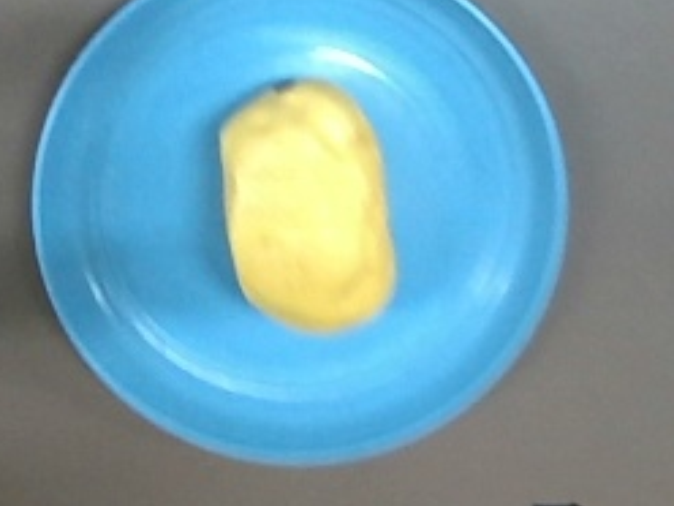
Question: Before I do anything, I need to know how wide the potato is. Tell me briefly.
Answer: The potato measures 2.3 inches across.

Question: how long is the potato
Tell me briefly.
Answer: The real-world length of the potato comes to approximately 3.5 inches.

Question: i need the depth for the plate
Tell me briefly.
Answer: The depth of the plate is 15.8 inches.

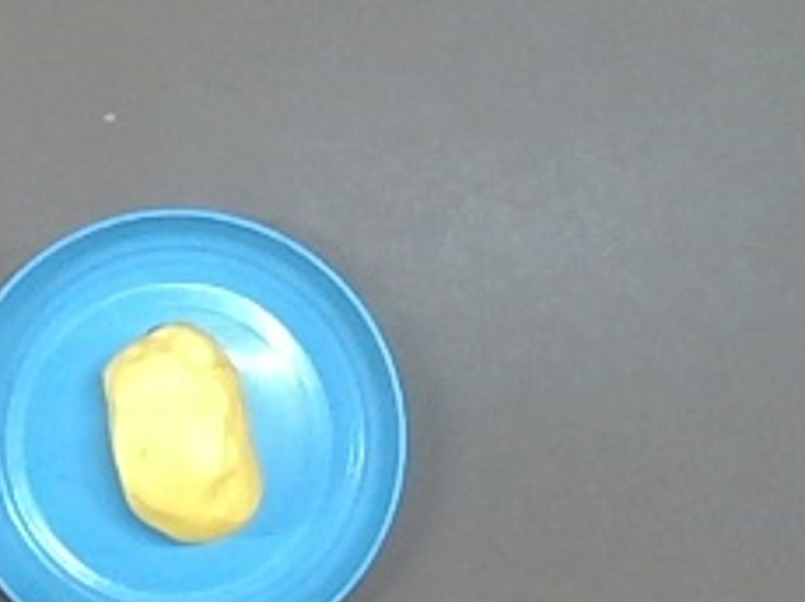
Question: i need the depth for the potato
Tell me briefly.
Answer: The depth of the potato is 21.9 inches.

